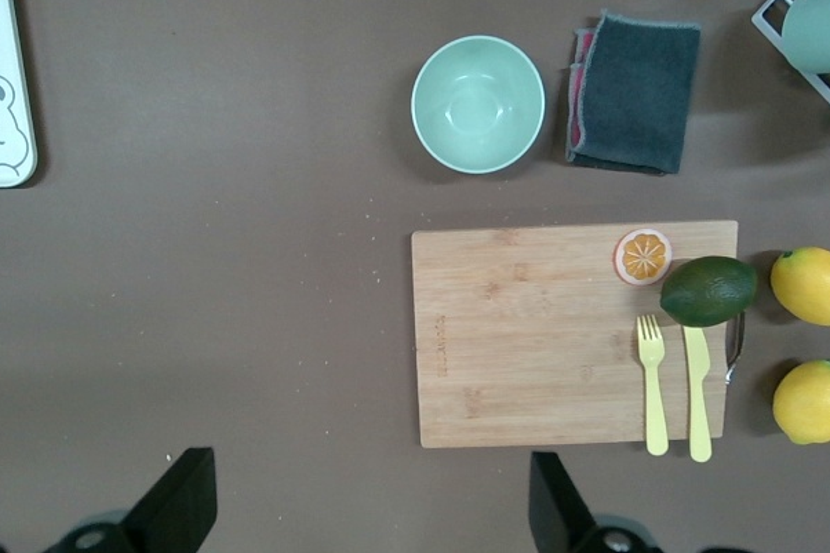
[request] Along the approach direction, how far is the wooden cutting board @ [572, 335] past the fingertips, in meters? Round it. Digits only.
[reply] 0.39
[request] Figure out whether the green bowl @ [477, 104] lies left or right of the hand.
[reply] right
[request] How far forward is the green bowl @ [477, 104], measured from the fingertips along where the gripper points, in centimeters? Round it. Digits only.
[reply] 38
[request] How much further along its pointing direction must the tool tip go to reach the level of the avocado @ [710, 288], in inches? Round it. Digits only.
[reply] 13
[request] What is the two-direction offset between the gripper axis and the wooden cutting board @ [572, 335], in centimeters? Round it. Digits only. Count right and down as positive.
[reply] [18, 5]
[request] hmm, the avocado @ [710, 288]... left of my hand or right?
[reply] right
